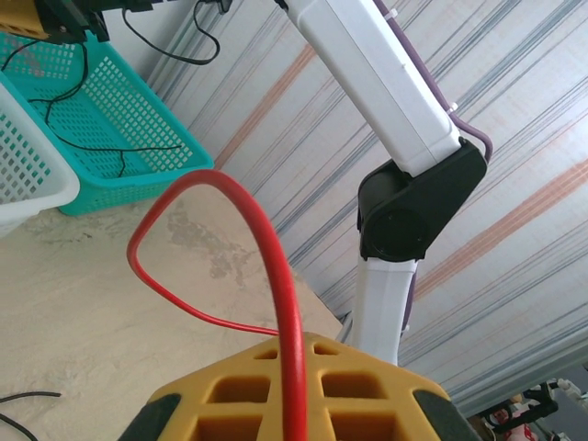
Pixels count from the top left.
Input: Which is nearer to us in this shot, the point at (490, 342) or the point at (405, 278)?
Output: The point at (405, 278)
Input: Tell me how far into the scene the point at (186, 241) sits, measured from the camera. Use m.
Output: ~0.606 m
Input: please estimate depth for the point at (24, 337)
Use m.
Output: ~0.350 m
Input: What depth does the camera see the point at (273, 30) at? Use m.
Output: ~0.770 m
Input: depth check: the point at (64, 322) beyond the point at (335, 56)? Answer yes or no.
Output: Yes
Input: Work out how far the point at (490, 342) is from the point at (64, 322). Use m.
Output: ~0.752 m
